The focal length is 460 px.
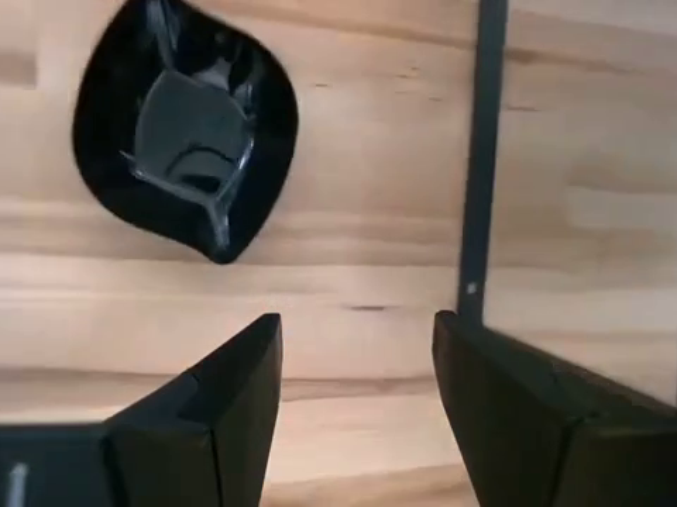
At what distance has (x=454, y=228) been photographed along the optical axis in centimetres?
24.3

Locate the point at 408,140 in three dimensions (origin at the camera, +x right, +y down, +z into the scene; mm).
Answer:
(35, -57, 230)

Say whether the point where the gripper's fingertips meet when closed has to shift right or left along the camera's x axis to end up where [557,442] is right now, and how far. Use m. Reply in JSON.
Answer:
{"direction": "right", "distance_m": 0.024}

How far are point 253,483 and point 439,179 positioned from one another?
189 millimetres

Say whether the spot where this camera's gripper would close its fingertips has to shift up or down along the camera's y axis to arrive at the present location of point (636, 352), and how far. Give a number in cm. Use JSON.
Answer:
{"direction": "down", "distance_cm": 4.3}

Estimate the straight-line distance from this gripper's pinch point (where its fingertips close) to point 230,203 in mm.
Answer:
93

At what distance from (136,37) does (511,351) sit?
6.52 inches

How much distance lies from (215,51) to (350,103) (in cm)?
6.9

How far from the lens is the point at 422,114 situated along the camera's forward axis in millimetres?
231

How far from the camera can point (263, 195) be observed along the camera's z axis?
7.18 inches

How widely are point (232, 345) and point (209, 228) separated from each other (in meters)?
0.104

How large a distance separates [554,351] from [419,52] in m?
0.185

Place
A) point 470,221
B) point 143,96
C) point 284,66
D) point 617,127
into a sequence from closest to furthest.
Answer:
point 143,96
point 284,66
point 470,221
point 617,127

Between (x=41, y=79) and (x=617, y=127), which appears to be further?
(x=617, y=127)

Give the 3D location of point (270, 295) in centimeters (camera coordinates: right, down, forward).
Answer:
(-3.3, 2.0, 21.6)

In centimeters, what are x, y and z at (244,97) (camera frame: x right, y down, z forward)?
(-3.7, -6.1, 17.8)

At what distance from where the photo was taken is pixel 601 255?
0.275 metres

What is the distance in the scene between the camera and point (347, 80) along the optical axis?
217 mm

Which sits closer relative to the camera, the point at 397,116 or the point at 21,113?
the point at 21,113

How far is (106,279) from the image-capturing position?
0.633 ft

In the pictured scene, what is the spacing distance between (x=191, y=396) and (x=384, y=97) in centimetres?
19.1

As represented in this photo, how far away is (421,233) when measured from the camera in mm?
237

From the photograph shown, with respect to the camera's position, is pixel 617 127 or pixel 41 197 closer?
pixel 41 197

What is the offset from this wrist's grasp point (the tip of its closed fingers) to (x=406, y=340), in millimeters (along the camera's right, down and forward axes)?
(30, 26, 132)

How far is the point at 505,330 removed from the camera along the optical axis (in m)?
0.260

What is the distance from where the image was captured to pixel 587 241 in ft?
0.888

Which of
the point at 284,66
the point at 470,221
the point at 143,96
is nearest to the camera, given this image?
the point at 143,96
